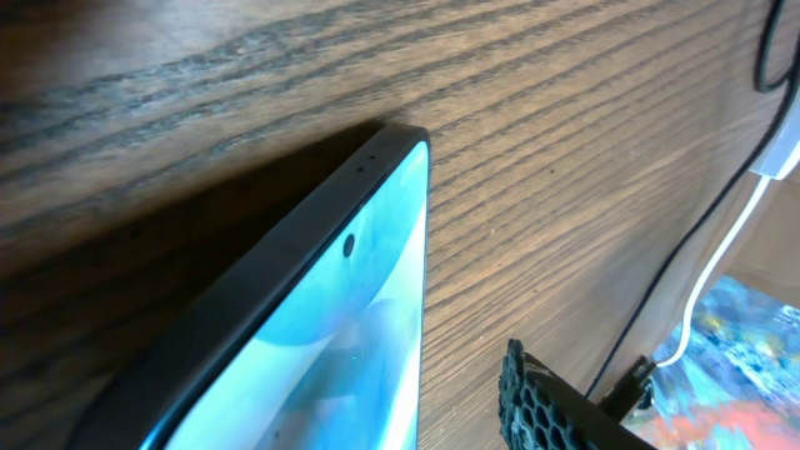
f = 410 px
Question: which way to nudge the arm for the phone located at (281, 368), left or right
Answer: Left.

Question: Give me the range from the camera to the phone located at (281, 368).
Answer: Approx. 5.9 cm.

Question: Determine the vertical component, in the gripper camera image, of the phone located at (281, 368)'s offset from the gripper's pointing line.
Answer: Up 2.7 cm.

